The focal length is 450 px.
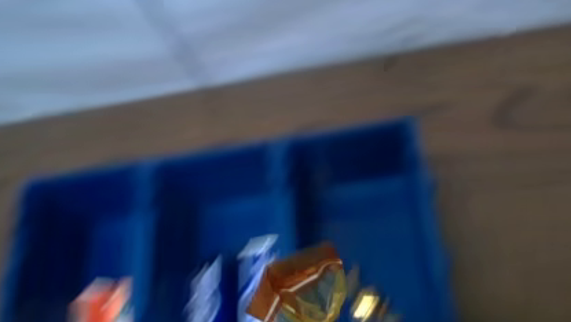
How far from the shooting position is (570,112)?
1.218ft

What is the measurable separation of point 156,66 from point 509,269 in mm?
348

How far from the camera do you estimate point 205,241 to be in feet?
1.239

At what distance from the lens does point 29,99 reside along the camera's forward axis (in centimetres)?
47.0

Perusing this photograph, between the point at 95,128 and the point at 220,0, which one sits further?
the point at 95,128

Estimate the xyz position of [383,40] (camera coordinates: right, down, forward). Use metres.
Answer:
(0.093, -0.113, 0.424)

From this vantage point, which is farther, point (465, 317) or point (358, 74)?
point (358, 74)

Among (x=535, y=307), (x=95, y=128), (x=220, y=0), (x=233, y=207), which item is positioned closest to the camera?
(x=535, y=307)

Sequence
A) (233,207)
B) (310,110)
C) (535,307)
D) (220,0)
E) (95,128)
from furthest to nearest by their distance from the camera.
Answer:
(95,128) > (310,110) > (233,207) > (220,0) > (535,307)

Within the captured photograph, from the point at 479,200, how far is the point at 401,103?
0.382 ft

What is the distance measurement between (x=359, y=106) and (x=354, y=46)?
57 millimetres

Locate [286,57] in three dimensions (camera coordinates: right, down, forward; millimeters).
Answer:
(3, -97, 434)

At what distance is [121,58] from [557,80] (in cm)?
38.8

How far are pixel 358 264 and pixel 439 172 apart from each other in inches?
4.19

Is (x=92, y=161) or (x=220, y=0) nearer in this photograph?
(x=220, y=0)

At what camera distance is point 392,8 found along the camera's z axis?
1.271 feet

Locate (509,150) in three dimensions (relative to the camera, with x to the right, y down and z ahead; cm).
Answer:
(19.2, -0.9, 36.8)

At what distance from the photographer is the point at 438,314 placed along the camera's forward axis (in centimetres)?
29.0

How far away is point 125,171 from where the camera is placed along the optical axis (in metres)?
0.343

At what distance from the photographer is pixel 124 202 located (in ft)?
1.243

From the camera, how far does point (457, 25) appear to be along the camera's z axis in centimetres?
41.2

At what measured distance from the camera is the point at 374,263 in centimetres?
34.6

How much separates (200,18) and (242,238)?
0.180 meters
